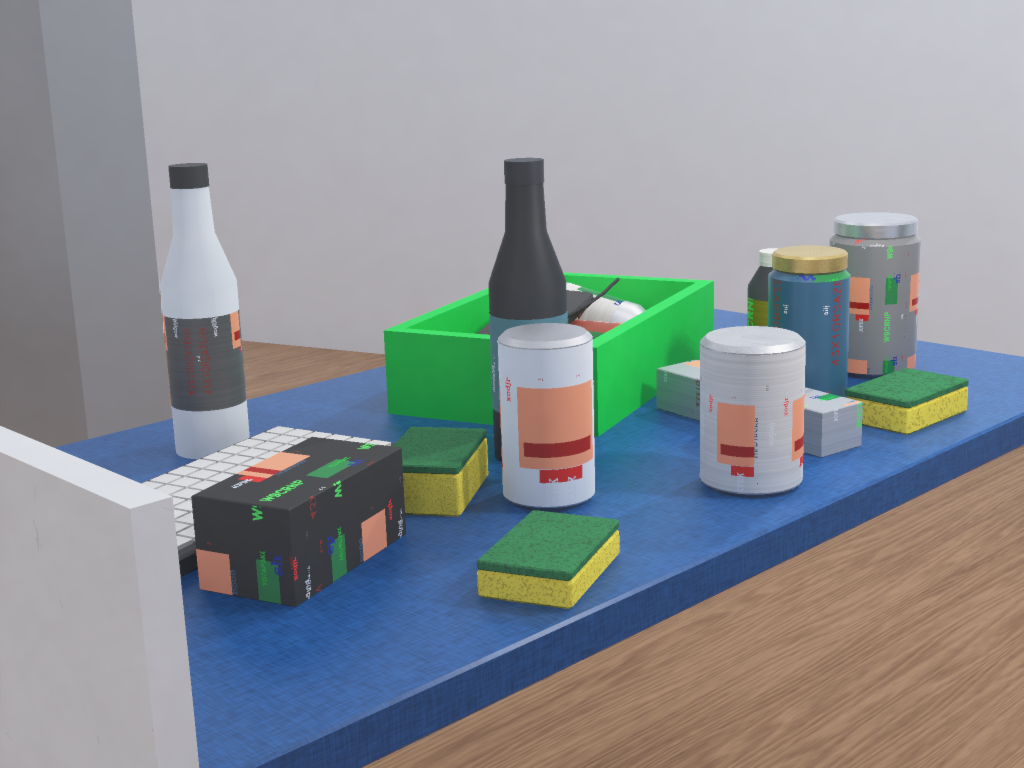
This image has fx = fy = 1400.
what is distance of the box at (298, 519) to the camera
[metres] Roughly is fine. 0.83 m
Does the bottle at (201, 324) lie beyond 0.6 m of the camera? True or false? true
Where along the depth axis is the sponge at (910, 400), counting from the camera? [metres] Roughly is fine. 1.12 m
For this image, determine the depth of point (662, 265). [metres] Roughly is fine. 3.81 m
